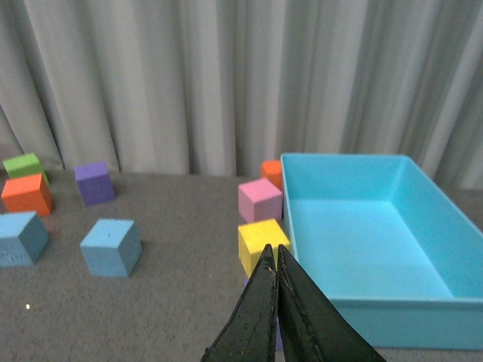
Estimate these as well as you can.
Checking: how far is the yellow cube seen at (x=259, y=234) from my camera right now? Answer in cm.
Approximately 43.4 cm.
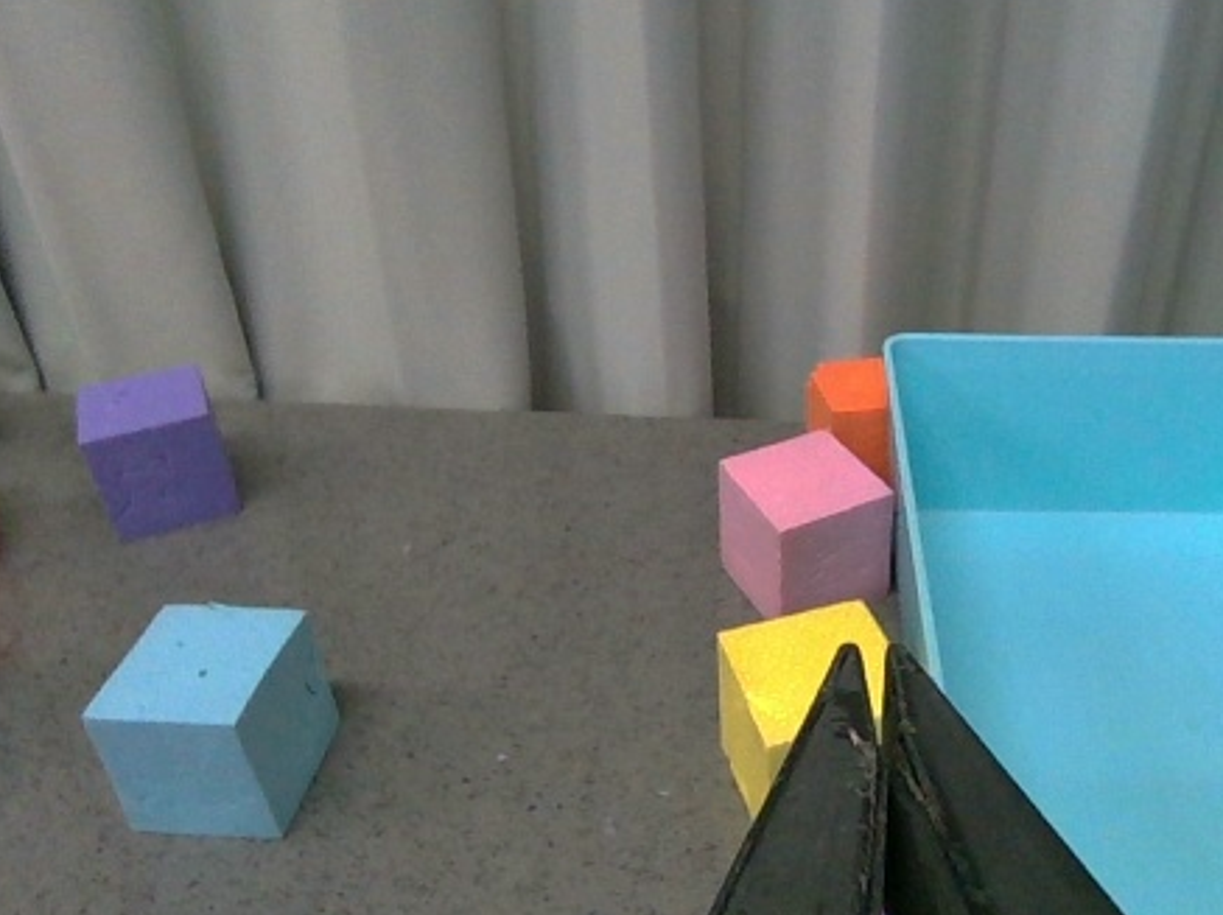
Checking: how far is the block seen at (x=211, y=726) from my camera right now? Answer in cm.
Approximately 38.0 cm.
